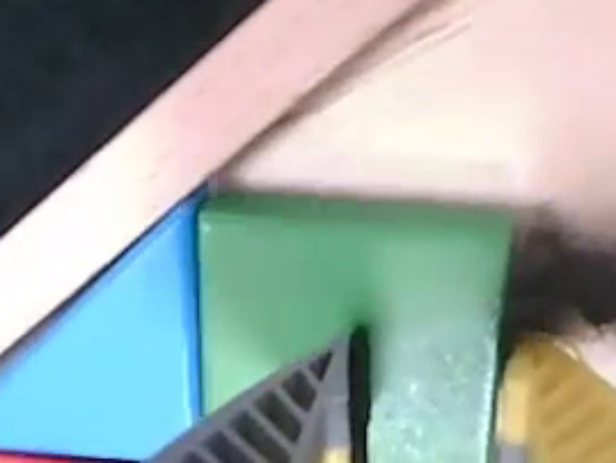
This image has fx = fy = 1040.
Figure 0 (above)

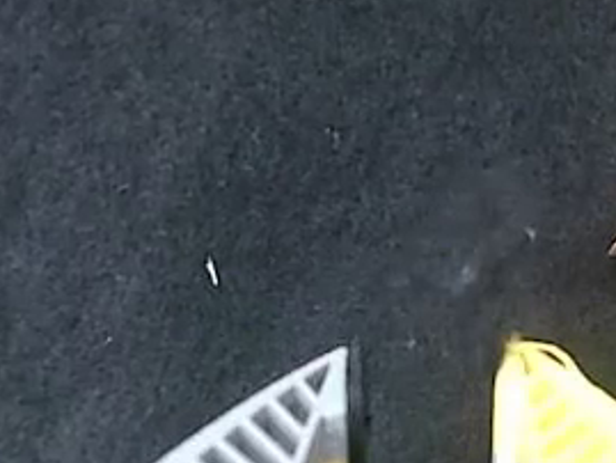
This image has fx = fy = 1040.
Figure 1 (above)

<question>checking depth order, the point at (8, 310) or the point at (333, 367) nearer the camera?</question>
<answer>The point at (333, 367)</answer>
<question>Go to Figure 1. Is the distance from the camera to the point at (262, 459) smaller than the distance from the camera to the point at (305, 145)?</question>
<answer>Yes</answer>
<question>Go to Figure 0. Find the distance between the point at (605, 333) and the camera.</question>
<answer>11.9 cm</answer>
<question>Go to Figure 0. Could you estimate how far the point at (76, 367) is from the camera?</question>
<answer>12.5 cm</answer>
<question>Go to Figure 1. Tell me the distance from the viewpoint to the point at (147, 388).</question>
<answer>17.2 cm</answer>
